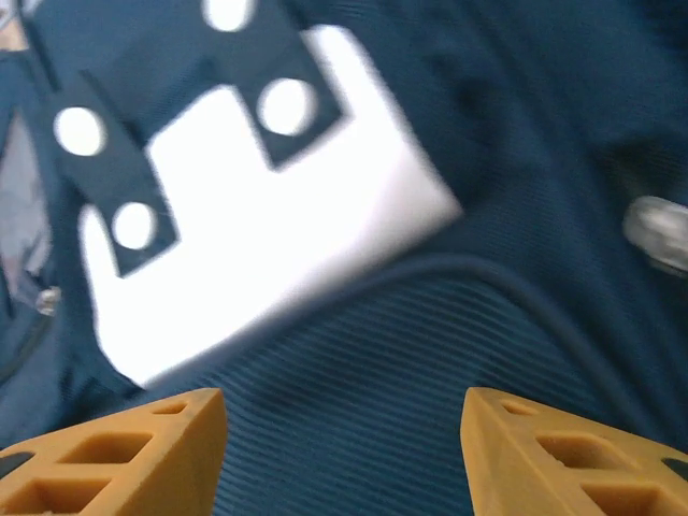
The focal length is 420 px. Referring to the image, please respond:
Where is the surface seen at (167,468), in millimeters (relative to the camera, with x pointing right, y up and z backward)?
(-27, -33, -66)

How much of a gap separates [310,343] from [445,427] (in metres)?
0.037

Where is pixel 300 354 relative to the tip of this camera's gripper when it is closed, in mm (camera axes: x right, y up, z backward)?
(-11, 10, -10)

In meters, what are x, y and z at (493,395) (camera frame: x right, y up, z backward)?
(0.031, -0.028, -0.086)

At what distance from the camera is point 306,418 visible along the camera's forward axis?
10.4 cm

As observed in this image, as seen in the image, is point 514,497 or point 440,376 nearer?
point 514,497

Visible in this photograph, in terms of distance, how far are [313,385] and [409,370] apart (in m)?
0.023

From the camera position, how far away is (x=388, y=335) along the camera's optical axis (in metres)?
0.102

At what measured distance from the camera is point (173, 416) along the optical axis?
0.077 m

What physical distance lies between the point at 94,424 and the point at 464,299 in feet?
0.259

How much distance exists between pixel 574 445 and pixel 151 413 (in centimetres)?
7.6

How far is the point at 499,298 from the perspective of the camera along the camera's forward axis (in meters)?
0.097

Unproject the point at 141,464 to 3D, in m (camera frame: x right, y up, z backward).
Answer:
(-0.030, -0.031, -0.062)

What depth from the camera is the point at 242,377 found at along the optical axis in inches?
4.21

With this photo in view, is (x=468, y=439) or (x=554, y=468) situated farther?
(x=468, y=439)

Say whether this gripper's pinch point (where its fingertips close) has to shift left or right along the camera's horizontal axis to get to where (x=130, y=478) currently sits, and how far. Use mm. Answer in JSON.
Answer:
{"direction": "left", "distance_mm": 30}

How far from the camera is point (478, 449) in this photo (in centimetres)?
8.4

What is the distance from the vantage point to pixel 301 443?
0.104m

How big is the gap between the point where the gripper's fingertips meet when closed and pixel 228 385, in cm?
3.3

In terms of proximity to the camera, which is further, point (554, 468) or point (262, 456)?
point (262, 456)

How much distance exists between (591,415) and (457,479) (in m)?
0.032

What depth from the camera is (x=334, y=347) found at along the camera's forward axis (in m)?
0.102

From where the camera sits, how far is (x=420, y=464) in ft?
0.315

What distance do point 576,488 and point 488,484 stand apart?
0.99 inches
